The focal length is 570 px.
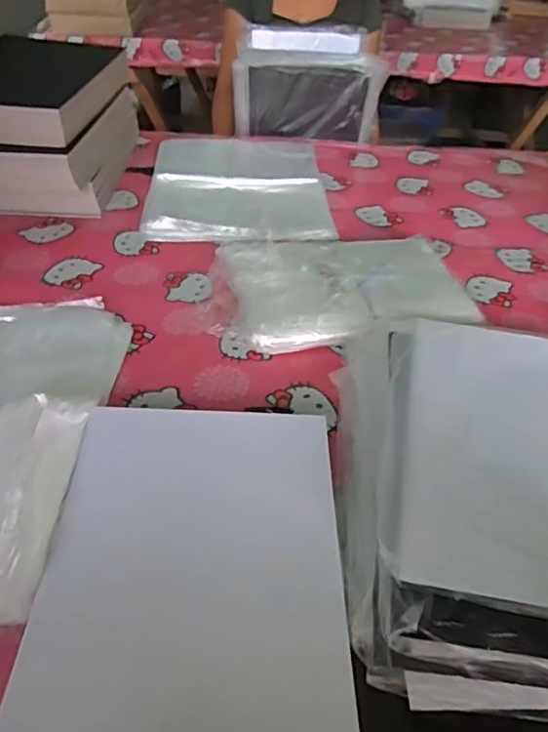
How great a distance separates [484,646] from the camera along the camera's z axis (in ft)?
1.46

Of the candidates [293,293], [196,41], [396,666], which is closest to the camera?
[396,666]

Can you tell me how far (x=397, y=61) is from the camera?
2.22 meters

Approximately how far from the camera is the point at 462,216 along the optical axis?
1100 millimetres

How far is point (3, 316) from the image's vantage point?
758 millimetres

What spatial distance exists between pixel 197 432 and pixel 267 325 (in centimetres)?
20.4

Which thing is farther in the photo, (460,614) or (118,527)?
(118,527)

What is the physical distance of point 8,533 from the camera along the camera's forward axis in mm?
505

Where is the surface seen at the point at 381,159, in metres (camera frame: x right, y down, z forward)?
(0.247, -0.473, 1.313)

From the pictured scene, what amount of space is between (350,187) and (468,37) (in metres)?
1.67

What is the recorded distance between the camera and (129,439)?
576 mm

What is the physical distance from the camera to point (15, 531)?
49.9 centimetres

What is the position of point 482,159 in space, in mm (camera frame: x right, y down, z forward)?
(484, -479, 1330)

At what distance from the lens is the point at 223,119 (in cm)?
158.6

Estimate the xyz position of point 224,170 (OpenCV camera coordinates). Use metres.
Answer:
(-0.102, -0.406, 1.189)

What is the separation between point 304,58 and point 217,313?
735 millimetres

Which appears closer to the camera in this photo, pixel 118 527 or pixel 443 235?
pixel 118 527

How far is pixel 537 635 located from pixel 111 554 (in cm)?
36.2

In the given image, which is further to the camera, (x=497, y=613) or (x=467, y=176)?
(x=467, y=176)

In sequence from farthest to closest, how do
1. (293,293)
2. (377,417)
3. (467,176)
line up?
(467,176) → (293,293) → (377,417)

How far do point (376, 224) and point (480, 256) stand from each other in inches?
7.68

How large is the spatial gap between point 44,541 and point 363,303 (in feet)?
1.61

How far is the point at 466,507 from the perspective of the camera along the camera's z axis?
51.3 cm
